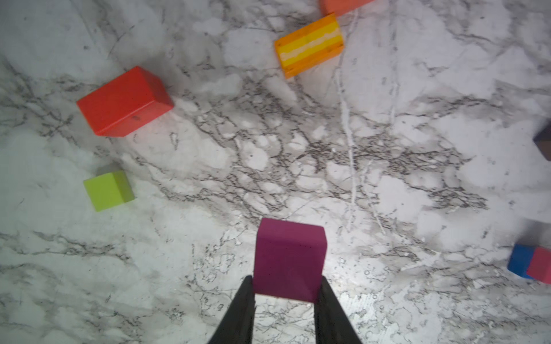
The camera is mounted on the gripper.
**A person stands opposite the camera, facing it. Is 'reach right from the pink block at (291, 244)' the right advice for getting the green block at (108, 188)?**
yes

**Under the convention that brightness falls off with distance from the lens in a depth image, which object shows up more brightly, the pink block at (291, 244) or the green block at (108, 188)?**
the pink block

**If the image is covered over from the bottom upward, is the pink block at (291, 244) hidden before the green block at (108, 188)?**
yes

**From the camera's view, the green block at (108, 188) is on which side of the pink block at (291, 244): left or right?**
left

